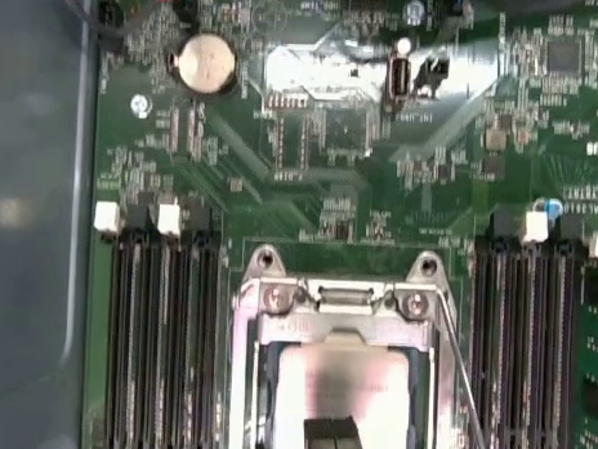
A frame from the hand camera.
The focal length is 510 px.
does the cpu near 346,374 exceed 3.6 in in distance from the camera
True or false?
true

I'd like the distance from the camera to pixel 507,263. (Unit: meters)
0.170 m

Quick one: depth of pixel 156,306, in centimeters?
17.6 cm

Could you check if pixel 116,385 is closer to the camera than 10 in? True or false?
true

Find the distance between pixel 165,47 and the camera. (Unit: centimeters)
18.1 cm

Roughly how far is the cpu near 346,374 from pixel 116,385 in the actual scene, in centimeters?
7.9 cm

